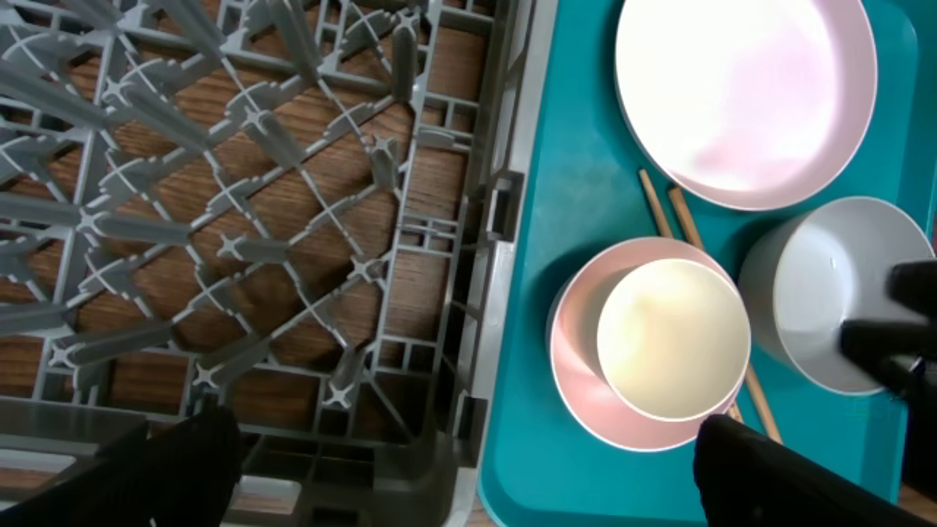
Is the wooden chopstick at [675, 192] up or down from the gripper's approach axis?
down
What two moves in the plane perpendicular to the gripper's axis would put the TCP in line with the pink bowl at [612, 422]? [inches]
3.3 inches right, 5.2 inches down
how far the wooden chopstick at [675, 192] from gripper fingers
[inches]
roughly 10.5 inches
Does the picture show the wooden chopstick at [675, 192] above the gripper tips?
yes
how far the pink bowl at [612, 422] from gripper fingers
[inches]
roughly 8.2 inches
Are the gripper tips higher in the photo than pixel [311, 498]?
yes
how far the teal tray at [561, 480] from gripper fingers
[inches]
roughly 9.5 inches
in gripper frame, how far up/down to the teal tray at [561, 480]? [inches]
7.3 inches down
